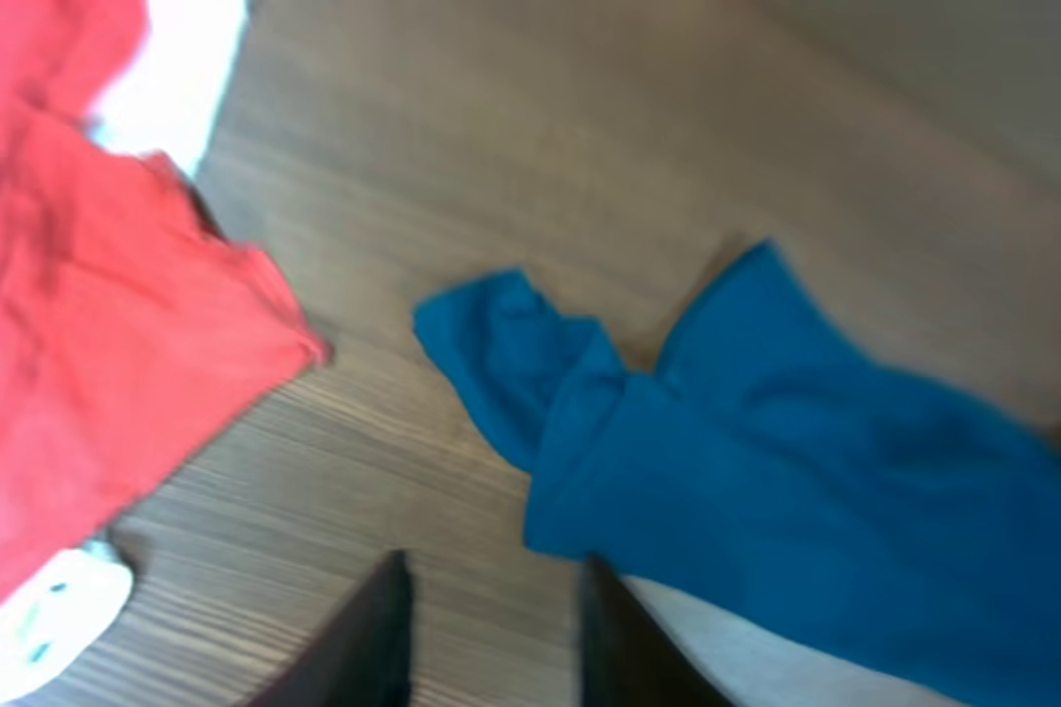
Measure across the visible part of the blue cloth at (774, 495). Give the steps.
Actual size ≈ 20.3 cm
Edge pixels: (734, 611), (833, 331)
Size in the image = sqrt((833 - 734)^2 + (611 - 331)^2) = 297 px
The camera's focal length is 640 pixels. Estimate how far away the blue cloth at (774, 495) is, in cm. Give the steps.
Distance from the camera = focal length * actual size / size in the image = 640 * 20.3 / 297 = 43.7 cm
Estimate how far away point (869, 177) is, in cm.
47.7
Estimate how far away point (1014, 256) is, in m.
0.506
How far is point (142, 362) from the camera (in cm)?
34.9
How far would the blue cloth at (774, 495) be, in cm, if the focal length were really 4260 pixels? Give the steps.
Distance from the camera = focal length * actual size / size in the image = 4260 * 20.3 / 297 = 291.2 cm
